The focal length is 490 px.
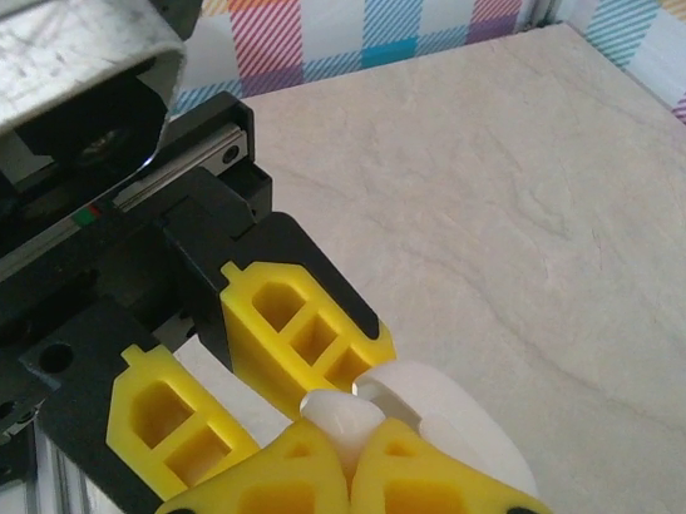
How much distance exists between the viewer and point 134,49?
0.224 ft

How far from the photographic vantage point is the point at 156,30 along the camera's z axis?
0.228ft

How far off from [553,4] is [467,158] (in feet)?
1.20

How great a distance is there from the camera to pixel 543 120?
587mm

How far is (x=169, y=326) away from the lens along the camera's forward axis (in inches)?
5.59

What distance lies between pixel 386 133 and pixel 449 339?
10.30 inches

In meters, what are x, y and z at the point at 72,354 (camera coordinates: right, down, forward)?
(-0.055, 0.020, 0.099)

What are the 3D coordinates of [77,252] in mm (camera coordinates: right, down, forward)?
(-59, -1, 109)

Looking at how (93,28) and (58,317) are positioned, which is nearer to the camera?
(93,28)

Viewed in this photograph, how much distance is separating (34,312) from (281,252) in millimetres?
55

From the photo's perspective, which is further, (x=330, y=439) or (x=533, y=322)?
(x=533, y=322)

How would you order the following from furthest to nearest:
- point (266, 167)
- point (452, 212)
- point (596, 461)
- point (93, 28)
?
point (266, 167) → point (452, 212) → point (596, 461) → point (93, 28)

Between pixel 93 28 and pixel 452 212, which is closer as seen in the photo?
pixel 93 28

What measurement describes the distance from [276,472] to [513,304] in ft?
1.32

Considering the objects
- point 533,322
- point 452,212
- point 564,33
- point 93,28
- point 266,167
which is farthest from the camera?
point 564,33

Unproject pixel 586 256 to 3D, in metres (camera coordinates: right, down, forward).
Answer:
(0.235, 0.000, 0.474)

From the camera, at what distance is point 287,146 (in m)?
0.55

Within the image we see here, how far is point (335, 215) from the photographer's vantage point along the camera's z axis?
0.50 metres

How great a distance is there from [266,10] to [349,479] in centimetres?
61.7

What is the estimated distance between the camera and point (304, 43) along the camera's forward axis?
643 mm

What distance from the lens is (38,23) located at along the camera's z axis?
0.06 meters

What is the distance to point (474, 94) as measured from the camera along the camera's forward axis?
61.3 cm

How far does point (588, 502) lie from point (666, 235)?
286 mm
